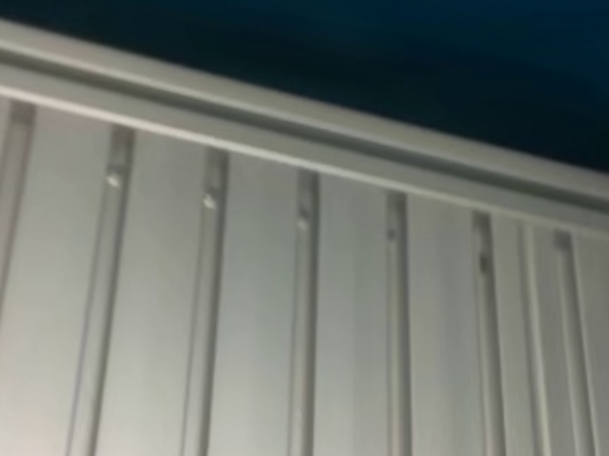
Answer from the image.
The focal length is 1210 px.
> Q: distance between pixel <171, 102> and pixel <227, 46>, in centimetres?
10.9
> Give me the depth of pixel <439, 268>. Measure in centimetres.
51.1
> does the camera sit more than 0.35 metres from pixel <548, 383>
yes
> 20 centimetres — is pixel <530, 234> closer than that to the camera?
no
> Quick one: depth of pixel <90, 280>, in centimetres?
45.1
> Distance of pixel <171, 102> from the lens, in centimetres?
50.8
